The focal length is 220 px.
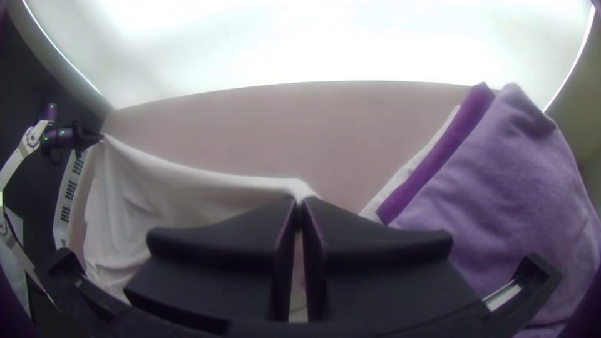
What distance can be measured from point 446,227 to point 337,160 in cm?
17.3

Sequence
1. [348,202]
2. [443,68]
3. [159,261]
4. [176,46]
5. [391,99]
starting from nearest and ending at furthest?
[159,261] → [348,202] → [391,99] → [443,68] → [176,46]

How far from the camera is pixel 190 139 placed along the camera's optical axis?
1.150 feet

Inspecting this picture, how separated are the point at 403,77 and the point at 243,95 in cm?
33.1

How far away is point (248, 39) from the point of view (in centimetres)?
42.2

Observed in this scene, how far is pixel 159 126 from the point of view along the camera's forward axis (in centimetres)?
40.1

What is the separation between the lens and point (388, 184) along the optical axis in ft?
0.727

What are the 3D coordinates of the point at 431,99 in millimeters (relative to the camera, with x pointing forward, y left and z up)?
(266, -189, 63)

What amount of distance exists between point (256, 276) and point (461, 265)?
0.368 ft

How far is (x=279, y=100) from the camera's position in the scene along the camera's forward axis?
13.21 inches

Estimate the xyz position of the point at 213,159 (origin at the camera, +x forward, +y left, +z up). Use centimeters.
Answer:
(31.5, 13.6, -2.5)

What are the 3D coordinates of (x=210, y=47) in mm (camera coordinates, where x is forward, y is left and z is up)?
(453, 220, 234)

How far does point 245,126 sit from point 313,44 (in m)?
0.225

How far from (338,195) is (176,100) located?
409 mm

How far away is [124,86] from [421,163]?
968 millimetres

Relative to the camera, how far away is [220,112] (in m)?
0.360

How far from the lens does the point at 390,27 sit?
337mm

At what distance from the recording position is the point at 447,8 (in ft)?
0.849

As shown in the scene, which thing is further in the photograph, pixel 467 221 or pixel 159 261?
pixel 467 221

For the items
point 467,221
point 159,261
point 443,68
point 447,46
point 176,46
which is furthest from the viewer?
point 176,46

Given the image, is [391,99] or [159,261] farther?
[391,99]

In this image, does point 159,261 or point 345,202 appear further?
point 345,202

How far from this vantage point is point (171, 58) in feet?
1.618
